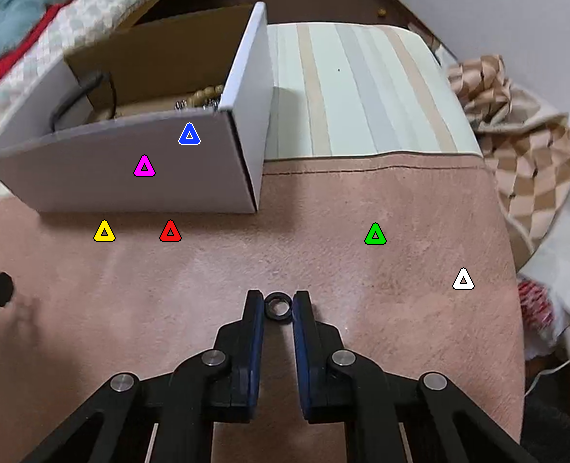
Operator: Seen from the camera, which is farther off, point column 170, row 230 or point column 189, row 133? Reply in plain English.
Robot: Point column 170, row 230 sits farther back.
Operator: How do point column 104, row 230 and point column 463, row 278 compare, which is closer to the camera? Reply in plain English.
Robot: point column 463, row 278
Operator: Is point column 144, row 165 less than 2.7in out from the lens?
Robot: Nope.
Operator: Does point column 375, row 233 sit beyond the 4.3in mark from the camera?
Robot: Yep.
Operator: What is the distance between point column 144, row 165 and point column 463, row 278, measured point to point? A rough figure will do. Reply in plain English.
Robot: Close to 7in.
